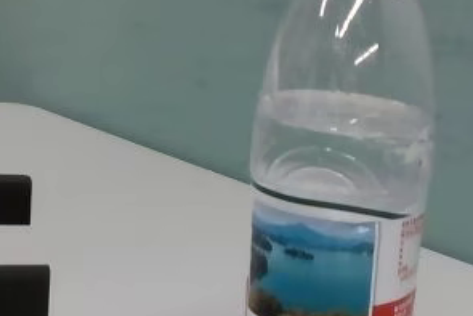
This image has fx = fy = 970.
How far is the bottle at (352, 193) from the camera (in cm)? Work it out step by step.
Real span ≈ 5.9 cm
Edge pixels: (253, 183), (425, 201)
Span in pixels = sqrt((425 - 253)^2 + (201 - 183)^2) = 173 px
Depth = focal length * real span / span in pixels = 970 * 5.9 / 173 = 33.1 cm
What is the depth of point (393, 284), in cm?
33.2
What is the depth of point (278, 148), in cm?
32.1
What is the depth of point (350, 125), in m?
0.313
